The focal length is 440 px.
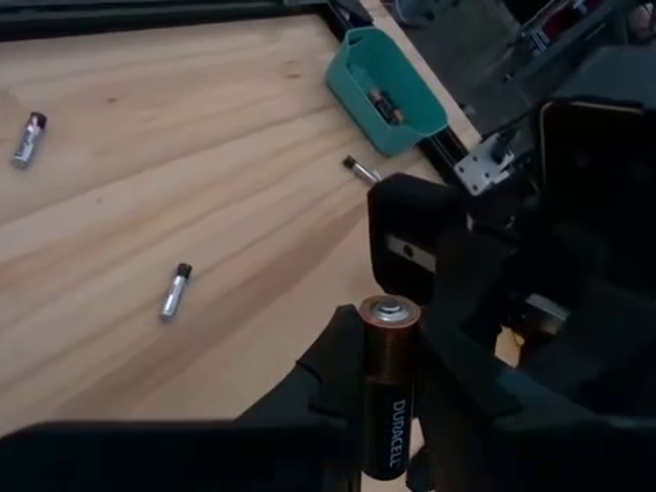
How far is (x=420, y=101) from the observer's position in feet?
1.887

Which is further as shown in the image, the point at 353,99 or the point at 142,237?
the point at 353,99

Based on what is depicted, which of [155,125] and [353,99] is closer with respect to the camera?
[155,125]

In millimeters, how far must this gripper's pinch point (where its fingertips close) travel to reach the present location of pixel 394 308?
12

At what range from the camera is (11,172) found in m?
0.298

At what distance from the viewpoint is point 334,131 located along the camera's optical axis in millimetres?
514

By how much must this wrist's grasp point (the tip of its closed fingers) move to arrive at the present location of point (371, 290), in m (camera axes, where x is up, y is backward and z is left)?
(-0.024, -0.329, -0.029)

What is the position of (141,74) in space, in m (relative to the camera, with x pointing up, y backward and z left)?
(0.150, -0.393, 0.163)

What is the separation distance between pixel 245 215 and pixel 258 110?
131mm

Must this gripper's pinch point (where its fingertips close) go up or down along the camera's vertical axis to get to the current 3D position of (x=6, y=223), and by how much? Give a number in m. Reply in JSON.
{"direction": "up", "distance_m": 0.034}

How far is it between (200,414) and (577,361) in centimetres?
25.0

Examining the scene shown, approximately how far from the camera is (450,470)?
7.3 centimetres

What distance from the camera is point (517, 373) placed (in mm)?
69

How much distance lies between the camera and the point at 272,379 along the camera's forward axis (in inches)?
13.32

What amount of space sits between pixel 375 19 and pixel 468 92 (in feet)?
7.977

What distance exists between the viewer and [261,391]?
329 mm

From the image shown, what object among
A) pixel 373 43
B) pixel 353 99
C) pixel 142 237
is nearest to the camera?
pixel 142 237

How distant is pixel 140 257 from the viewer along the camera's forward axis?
322 mm

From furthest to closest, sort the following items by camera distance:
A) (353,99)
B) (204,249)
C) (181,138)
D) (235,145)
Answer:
(353,99), (235,145), (181,138), (204,249)

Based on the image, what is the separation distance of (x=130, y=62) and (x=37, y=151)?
12.6 cm

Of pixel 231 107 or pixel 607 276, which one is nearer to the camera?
pixel 607 276

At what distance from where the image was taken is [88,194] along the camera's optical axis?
32.0 cm

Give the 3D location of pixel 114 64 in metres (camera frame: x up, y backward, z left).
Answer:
(0.154, -0.382, 0.182)

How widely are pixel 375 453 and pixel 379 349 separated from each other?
2.5cm

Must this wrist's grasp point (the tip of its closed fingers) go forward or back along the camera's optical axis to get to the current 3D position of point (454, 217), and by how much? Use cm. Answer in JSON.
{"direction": "forward", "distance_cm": 7.7}

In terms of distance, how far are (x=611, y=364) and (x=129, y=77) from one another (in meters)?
0.406

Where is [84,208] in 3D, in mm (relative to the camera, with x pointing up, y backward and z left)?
(26, -314, 170)
